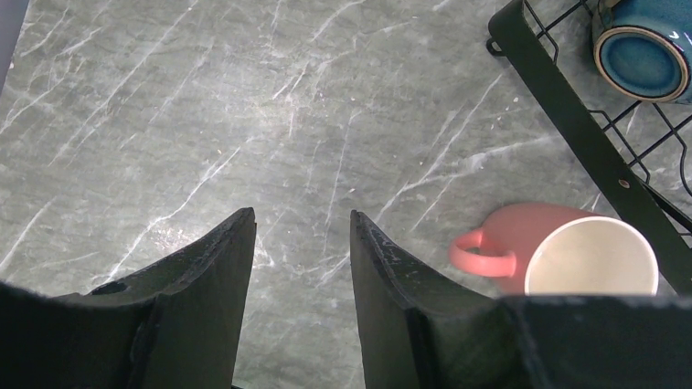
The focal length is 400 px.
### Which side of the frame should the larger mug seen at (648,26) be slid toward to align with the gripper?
Left

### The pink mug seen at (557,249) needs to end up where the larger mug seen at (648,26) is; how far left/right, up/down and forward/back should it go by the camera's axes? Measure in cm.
Right: 0.2 cm; up: 15.1 cm; back: 8.6 cm

